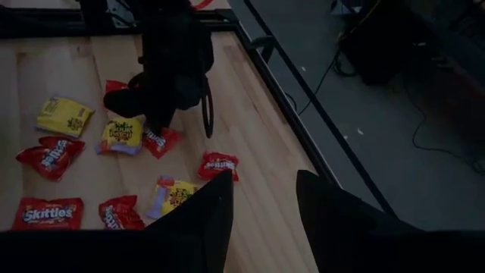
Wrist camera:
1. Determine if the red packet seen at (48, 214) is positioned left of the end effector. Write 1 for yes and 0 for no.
1
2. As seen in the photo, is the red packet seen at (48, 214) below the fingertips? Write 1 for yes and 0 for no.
1
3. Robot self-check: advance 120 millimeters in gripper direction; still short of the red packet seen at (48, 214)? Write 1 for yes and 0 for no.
1
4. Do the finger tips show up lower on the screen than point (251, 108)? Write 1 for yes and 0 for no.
1
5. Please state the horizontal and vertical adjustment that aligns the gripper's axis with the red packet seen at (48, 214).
304 millimeters left / 180 millimeters down
